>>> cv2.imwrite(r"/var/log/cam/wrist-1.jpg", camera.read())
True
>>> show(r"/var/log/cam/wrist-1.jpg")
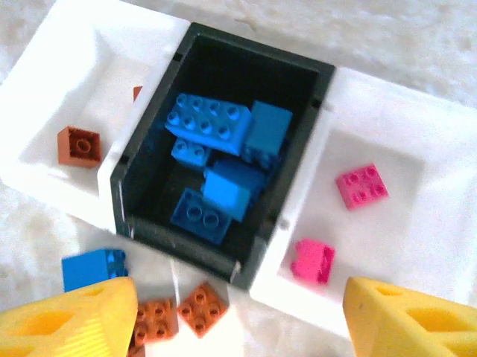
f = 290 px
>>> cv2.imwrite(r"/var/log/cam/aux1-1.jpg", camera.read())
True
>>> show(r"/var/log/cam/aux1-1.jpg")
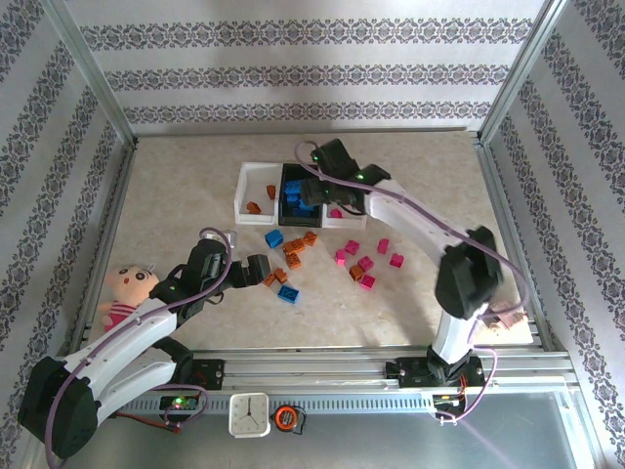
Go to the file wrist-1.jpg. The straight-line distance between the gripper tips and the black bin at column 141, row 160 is 6.1 inches.
